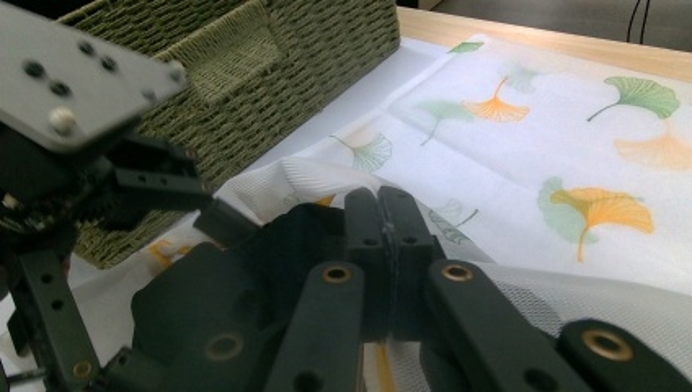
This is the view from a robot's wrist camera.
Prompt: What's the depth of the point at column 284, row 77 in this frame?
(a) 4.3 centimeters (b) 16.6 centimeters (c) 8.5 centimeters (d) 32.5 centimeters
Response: d

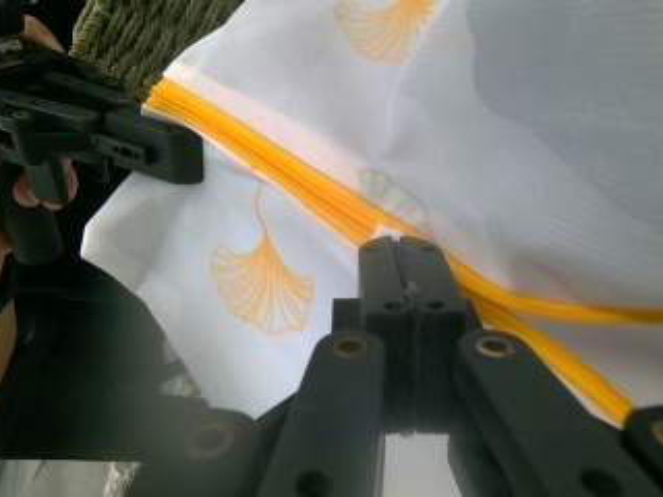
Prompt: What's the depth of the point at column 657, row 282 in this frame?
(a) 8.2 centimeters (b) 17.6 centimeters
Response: a

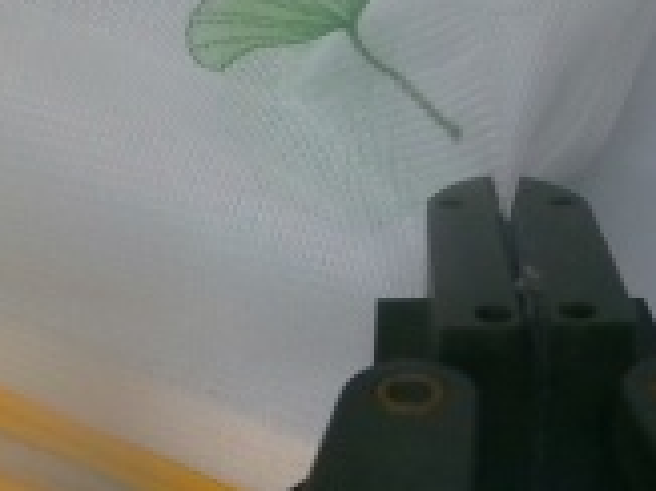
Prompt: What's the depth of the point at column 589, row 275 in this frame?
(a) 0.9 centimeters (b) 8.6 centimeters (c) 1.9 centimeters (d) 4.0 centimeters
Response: b

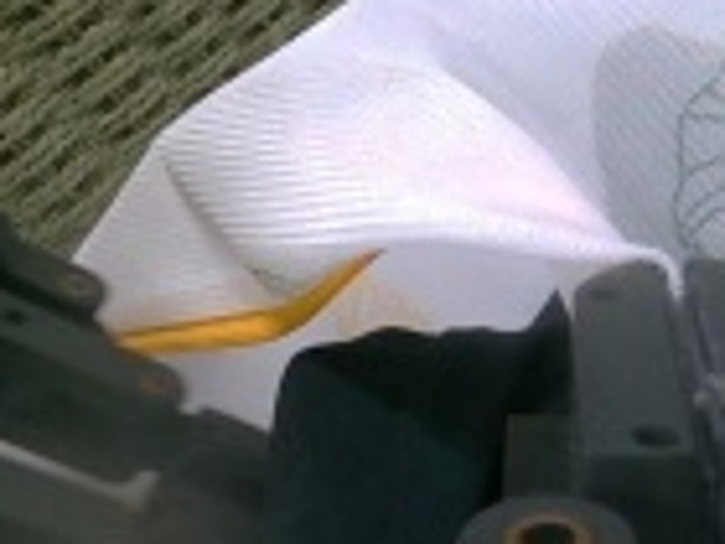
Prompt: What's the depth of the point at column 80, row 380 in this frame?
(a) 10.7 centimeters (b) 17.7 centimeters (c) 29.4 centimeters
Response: b

